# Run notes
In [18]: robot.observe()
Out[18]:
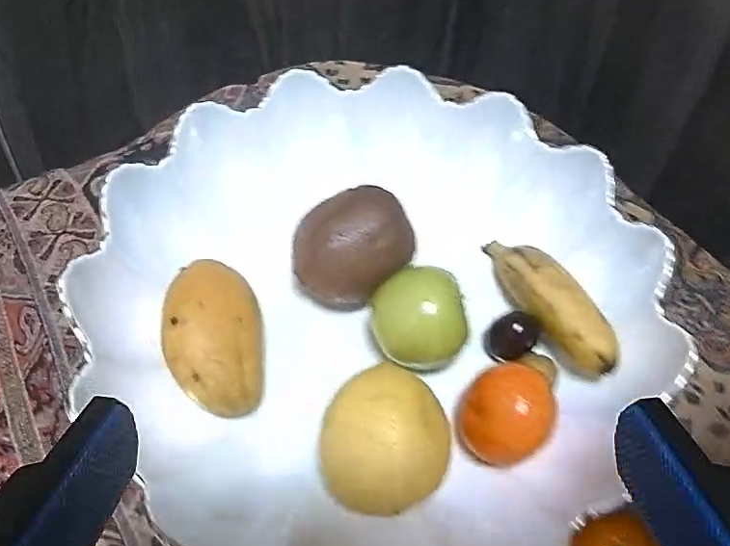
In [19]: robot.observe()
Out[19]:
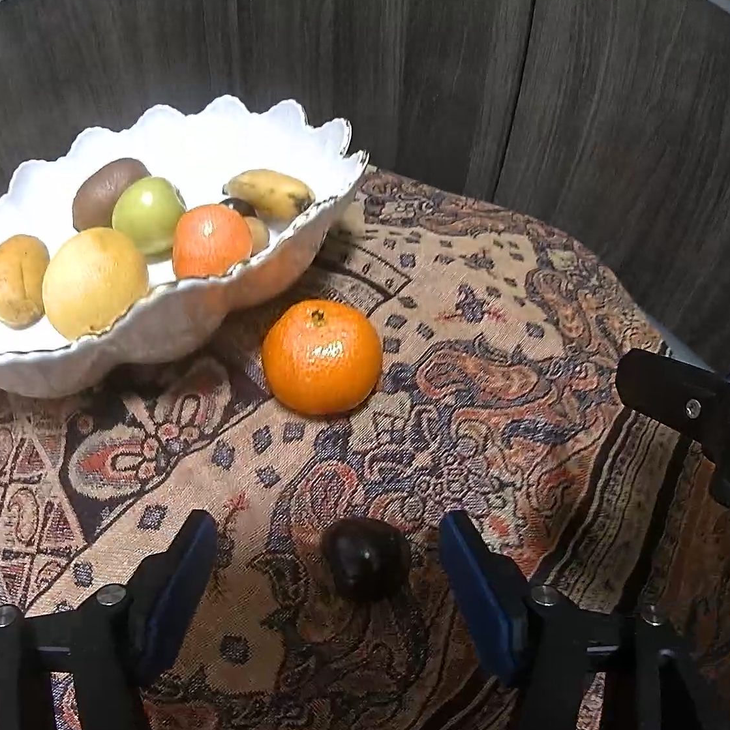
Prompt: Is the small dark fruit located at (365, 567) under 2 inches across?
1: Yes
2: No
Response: 1

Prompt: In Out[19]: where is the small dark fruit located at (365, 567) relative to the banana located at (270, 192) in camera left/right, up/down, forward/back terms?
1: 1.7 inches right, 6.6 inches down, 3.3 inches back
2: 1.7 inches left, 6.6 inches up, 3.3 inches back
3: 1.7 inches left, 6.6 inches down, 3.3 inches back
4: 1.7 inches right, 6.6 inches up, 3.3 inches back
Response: 1

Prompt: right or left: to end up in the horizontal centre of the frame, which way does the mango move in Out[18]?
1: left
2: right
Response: 2

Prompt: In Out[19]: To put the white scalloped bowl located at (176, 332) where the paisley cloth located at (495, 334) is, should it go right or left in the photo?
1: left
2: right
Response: 2

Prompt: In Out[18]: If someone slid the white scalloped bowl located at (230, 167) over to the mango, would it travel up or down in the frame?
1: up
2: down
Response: 2

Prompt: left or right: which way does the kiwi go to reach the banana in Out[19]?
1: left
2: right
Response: 2

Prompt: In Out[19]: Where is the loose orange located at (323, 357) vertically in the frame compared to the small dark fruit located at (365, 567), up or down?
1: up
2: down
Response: 1

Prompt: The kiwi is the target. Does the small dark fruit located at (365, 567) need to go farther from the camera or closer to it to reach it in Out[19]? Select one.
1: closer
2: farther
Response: 2

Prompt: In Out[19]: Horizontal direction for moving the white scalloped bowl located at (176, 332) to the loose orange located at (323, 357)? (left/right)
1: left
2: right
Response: 2

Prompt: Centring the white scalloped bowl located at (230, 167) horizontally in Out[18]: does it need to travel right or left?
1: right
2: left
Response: 1

